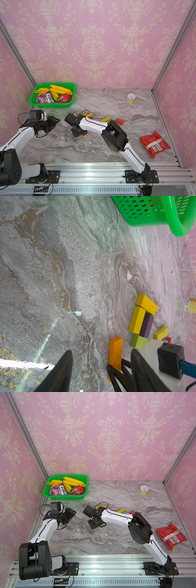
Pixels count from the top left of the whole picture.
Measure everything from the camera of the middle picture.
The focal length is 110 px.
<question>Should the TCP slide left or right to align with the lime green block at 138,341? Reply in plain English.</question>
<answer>Looks like right.</answer>
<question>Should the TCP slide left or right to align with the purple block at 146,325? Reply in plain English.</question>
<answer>Looks like right.</answer>
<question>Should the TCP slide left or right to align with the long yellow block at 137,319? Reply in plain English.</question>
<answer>Looks like right.</answer>
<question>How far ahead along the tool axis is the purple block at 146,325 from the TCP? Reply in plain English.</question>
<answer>Approx. 170 mm.</answer>
